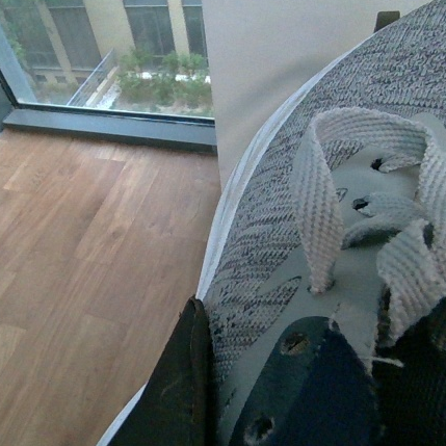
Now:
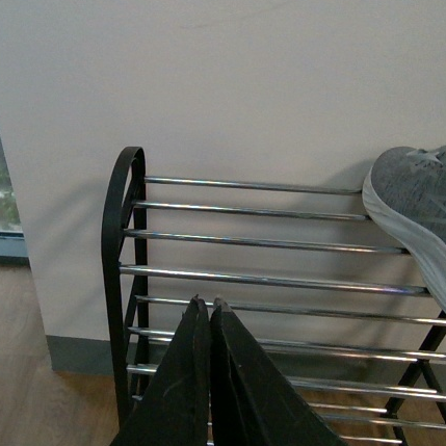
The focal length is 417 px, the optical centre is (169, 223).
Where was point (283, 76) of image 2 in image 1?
out of view
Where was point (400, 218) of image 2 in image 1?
out of view
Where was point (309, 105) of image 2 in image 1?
out of view
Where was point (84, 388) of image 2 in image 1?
hidden
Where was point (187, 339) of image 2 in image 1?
on the gripper
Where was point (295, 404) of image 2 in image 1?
on the gripper
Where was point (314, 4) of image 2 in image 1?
out of view
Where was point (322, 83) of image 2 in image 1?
out of view
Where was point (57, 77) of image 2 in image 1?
out of view
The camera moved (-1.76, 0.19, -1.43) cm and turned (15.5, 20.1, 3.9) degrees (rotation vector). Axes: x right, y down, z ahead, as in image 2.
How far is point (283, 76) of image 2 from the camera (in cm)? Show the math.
Match in image 1: out of view, so can't triangulate
Estimated depth ≈ 46.4 cm
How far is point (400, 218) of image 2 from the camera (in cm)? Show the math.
Match in image 1: out of view, so can't triangulate
Estimated depth ≈ 40.4 cm
